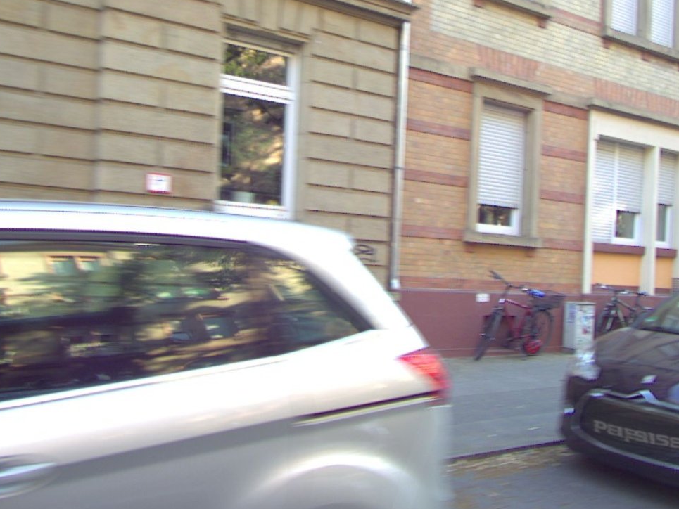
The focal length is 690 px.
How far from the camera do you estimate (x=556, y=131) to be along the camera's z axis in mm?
11354

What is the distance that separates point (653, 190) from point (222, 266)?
1261 centimetres

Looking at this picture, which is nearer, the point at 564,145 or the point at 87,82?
the point at 87,82

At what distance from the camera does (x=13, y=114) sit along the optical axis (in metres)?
6.57

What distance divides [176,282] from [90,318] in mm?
1157

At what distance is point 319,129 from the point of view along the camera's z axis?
28.1 feet

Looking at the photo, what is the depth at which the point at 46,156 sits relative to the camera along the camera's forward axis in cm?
676

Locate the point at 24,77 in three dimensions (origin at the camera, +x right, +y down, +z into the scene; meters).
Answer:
(-3.13, -1.69, 6.64)

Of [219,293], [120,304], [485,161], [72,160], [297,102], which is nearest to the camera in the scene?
[219,293]

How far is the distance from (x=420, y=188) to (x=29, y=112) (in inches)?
205

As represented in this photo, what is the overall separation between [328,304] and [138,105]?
5376 millimetres

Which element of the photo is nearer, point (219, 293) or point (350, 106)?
point (219, 293)

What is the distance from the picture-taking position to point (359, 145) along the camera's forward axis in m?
8.86

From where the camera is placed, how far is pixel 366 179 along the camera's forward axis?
897 centimetres

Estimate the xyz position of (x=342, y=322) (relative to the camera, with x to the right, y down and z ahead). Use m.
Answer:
(0.01, 0.24, 2.57)

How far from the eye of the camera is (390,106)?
9427 mm

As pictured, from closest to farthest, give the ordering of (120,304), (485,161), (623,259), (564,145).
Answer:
(120,304) → (485,161) → (564,145) → (623,259)

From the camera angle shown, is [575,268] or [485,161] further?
[575,268]

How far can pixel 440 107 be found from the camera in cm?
995

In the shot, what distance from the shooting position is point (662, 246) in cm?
1326

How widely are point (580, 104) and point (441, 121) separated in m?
3.14

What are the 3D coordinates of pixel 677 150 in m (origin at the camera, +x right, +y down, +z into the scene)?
(6.15, -1.84, 13.37)

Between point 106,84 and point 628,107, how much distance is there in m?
8.94
